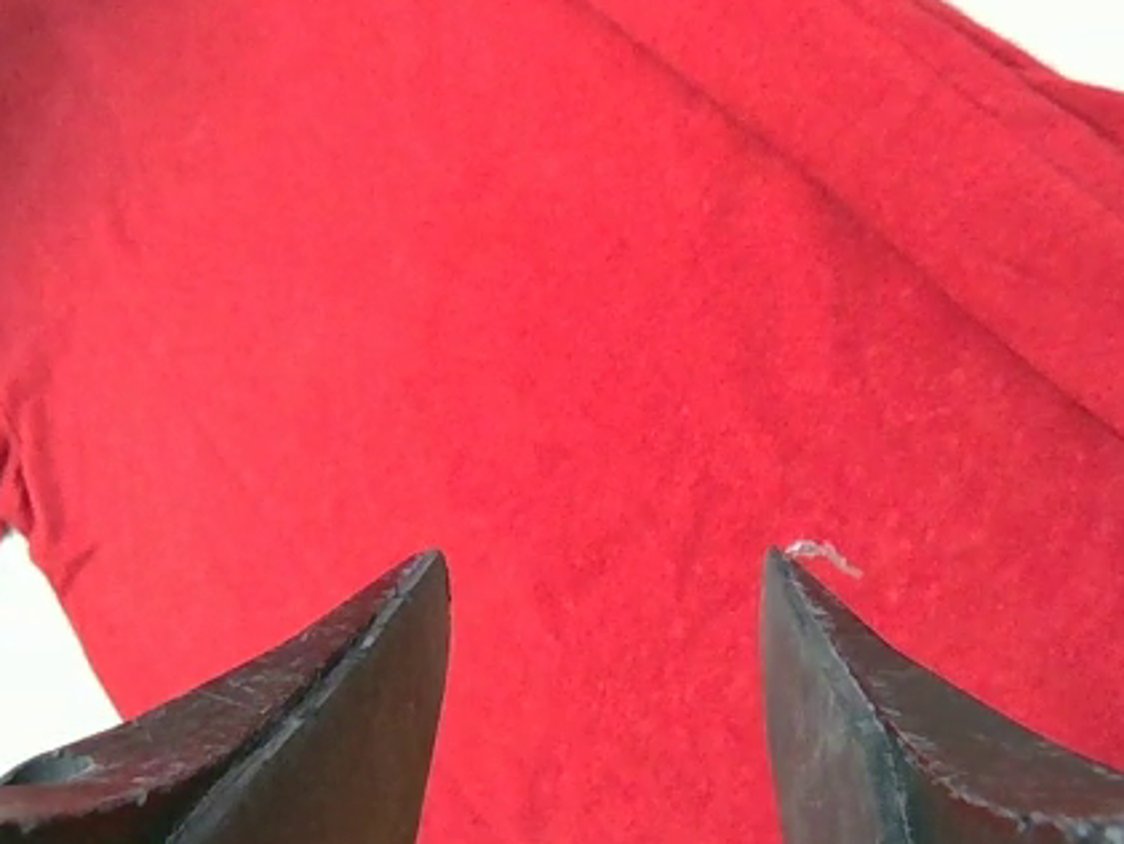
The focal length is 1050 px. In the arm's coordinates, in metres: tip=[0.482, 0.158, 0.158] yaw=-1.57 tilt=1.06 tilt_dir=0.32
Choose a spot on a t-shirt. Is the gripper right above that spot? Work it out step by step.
T-shirt: pixel (383, 185)
Spot straight below the gripper: (883, 569)
Gap right in the image ≈ -0.173 m
Gap up in the image ≈ 0.130 m
Image right, in the arm's axes = (cos(yaw), sin(yaw)) = (cos(-1.57), sin(-1.57)) = (0.001, -1.000)
Image up, in the arm's axes = (-sin(yaw), cos(yaw)) = (1.000, 0.001)
Move = gap right × image right + gap up × image up = -0.173 × (0.001, -1.000) + 0.130 × (1.000, 0.001) = (0.130, 0.173) m
New position = tip + move = (0.482, 0.158) + (0.130, 0.173) = (0.612, 0.331) m
Length of the move = √(0.130² + 0.173²) = 0.216 m
Lined up (within 0.02 m)? 0.216 ≥ 0.02, so no
